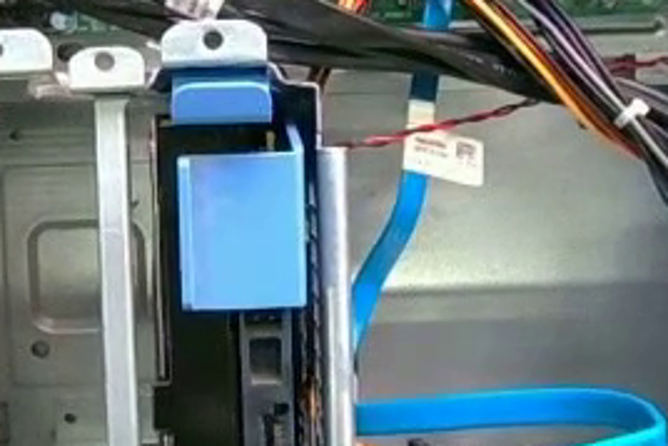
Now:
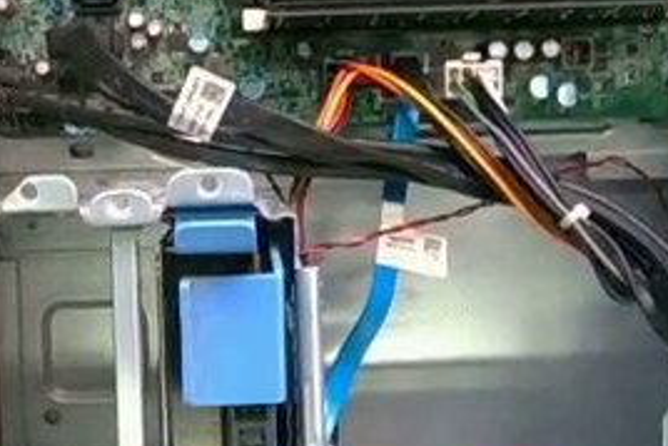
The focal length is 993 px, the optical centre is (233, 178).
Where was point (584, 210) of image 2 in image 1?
[642, 106]
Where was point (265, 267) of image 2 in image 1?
[281, 145]
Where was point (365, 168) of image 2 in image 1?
[392, 56]
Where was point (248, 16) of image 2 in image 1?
out of view
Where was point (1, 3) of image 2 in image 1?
out of view
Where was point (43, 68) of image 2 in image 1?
out of view
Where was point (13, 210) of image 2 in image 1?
out of view
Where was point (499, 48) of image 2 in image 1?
out of view
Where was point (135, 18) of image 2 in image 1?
out of view
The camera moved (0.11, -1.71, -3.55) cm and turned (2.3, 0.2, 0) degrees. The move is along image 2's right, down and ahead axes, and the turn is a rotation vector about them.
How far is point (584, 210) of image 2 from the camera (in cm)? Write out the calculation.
Match in image 1: (642, 106)
Lens distortion: small
Corrected for the turn = (642, 106) rotated by (-2.3, -0.2, 0) degrees = (637, 146)
Disparity in y = 146 - 210 = -64 px
Pixels from centre = 146 - 178 = -32 px
Depth = (focal length · move down - pixels from centre · move ahead) / disparity = (993 · (-1.71) - (-32) · (-3.55)) / (-64) = (-1698.03 - 113.6) / (-64) = -1811.63 / (-64) = 28.3 cm
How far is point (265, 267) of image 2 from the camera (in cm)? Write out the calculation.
Match in image 1: (281, 145)
Lens distortion: small
Corrected for the turn = (281, 145) rotated by (-2.3, -0.2, 0) degrees = (278, 185)
Disparity in y = 185 - 267 = -82 px
Pixels from centre = 185 - 178 = 7 px
Depth = (focal length · move down - pixels from centre · move ahead) / disparity = (993 · (-1.71) - 7 · (-3.55)) / (-82) = (-1698.03 - (-24.85)) / (-82) = -1673.18 / (-82) = 20.4 cm
